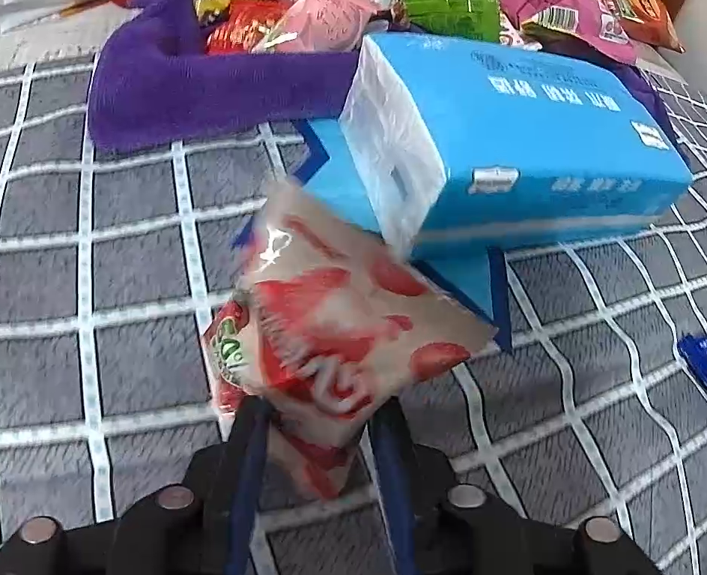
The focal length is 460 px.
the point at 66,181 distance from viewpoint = 17 centimeters
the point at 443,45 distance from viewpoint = 17 centimeters
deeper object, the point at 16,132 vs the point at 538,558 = the point at 16,132
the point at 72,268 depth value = 15 centimeters
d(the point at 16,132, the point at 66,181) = 5 centimeters
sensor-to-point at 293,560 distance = 11 centimeters
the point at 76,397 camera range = 13 centimeters
